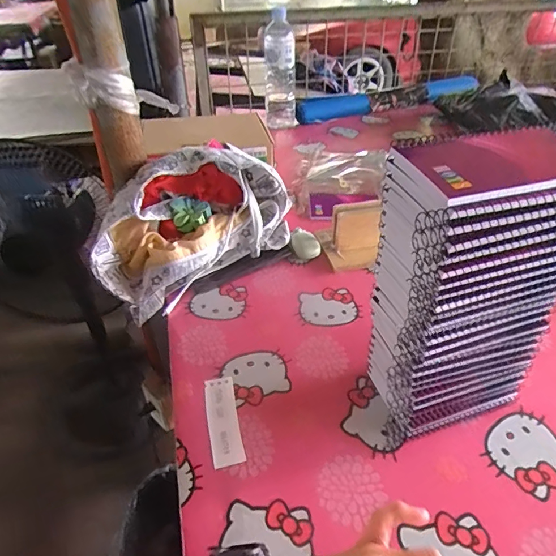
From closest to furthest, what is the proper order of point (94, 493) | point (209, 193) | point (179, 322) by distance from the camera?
point (179, 322), point (209, 193), point (94, 493)

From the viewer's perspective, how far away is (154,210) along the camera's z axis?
2.098ft

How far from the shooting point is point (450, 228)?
278 mm

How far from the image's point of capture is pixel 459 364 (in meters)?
0.395

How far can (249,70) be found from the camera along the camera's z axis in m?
1.277

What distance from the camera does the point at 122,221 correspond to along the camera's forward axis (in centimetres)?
60.5

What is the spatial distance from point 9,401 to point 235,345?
133.4 cm

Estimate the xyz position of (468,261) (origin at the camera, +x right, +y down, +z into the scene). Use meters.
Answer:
(0.132, -0.012, 0.299)

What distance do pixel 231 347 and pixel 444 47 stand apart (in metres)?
1.180

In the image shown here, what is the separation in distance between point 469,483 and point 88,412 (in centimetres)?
133.5

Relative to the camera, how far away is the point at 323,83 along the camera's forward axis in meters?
1.423

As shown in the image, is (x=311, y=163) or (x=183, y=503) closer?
(x=183, y=503)

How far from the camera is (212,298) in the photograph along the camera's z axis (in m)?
0.619

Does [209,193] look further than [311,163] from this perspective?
No

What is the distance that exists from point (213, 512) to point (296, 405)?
13.8 centimetres

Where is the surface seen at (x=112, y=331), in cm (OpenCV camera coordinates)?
(-62.8, 20.3, 164.0)

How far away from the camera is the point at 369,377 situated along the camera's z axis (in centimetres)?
50.0

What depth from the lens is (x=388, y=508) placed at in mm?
302

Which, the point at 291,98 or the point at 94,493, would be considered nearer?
the point at 291,98

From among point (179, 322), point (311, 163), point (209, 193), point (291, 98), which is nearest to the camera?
point (179, 322)

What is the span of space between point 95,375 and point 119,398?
14.0 cm

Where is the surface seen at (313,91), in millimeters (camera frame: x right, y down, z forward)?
(122, -634, 1470)

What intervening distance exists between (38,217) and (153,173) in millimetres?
485
